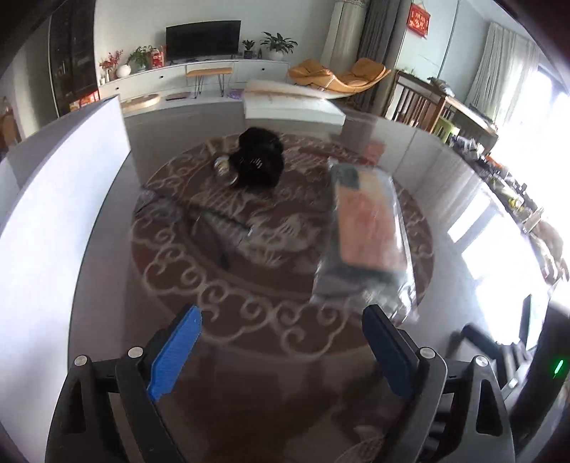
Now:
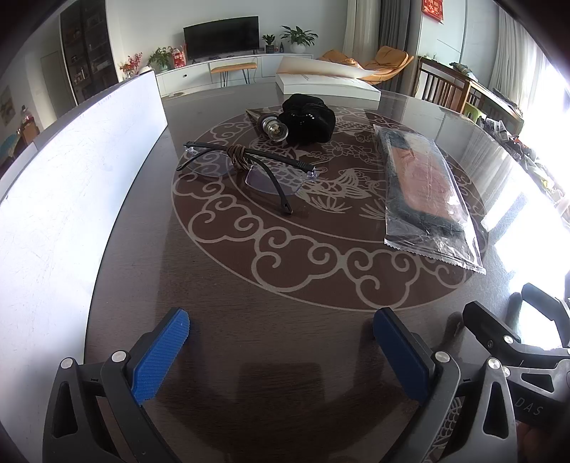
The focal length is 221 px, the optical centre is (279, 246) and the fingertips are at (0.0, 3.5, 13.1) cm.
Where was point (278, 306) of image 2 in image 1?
[215, 352]
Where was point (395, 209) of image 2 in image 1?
[328, 264]
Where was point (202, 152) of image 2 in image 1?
[155, 198]
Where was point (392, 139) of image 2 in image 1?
[342, 179]
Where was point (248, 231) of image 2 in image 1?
[192, 285]
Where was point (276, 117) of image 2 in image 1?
[227, 157]
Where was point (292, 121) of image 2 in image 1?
[240, 168]
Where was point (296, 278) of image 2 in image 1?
[231, 330]
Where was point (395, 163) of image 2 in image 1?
[340, 210]
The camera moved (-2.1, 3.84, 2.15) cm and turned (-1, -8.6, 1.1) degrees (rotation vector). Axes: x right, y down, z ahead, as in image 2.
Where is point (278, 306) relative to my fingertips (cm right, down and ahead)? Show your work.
Same point in image 1: (215, 352)
Lens distortion: too large to triangulate
Estimated depth ~ 11.8 cm
Right of the camera = (x - centre x) * depth / focal length = (278 - 279) * 11.8 / 221 = -0.1 cm
Down from the camera = (y - centre y) * depth / focal length = (306 - 246) * 11.8 / 221 = 3.2 cm
From the fingertips = (right, down, depth) - fingertips = (-0.1, 3.2, 11.8) - (0.0, 3.5, 13.1) = (-0.1, -0.3, -1.3) cm
Between the fingers? yes
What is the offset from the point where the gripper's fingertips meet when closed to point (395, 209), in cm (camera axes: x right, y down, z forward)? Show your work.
Same point in image 1: (328, 264)
Lens distortion: too large to triangulate
Estimated depth ~ 14.3 cm
Right of the camera ~ 8.5 cm
Down from the camera ~ -2.7 cm
From the fingertips = (right, down, depth) - fingertips = (8.5, -2.7, 14.3) - (0.0, 3.5, 13.1) = (8.5, -6.2, 1.2) cm
Between the fingers? no
